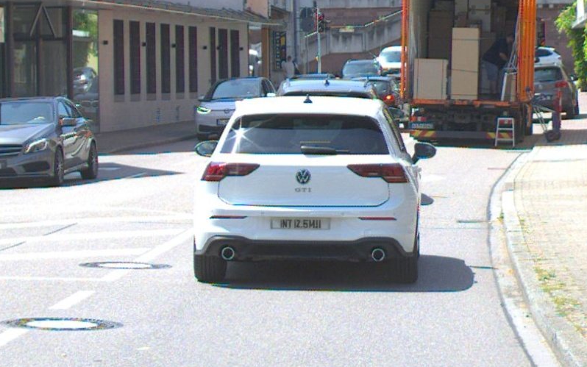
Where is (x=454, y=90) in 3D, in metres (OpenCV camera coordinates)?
(3.65, -2.08, 56.88)

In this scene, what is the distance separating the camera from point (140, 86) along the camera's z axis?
67.7 m

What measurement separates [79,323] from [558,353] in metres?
3.30

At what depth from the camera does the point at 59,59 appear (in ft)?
196

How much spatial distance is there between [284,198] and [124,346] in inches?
163

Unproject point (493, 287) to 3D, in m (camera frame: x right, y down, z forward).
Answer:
(1.54, 0.80, 19.45)

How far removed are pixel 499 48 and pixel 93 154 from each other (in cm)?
1814

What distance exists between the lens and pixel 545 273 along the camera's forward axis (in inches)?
775

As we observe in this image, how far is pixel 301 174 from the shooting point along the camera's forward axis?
18.8 metres

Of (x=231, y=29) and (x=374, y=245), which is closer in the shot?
(x=374, y=245)

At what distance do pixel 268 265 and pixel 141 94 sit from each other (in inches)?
1901

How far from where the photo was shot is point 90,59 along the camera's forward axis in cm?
6237

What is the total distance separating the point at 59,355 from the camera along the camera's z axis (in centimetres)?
1428

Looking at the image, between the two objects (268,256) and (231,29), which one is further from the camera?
(231,29)

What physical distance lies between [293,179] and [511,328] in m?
3.01

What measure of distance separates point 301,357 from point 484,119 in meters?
42.8

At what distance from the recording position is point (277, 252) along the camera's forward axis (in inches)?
740

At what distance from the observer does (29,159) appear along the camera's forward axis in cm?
3968

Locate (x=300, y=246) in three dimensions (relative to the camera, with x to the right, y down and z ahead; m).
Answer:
(0.05, 0.47, 18.82)

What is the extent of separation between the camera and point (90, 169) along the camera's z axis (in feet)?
133
